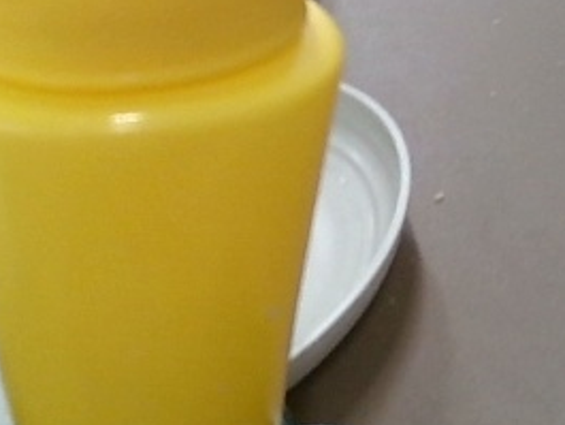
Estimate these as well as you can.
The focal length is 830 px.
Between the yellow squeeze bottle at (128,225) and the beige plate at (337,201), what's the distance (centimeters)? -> ~21 cm
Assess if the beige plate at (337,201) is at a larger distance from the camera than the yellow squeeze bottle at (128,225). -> yes
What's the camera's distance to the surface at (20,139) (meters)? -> 0.08 m from the camera.
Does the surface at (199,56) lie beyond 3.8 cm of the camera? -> yes
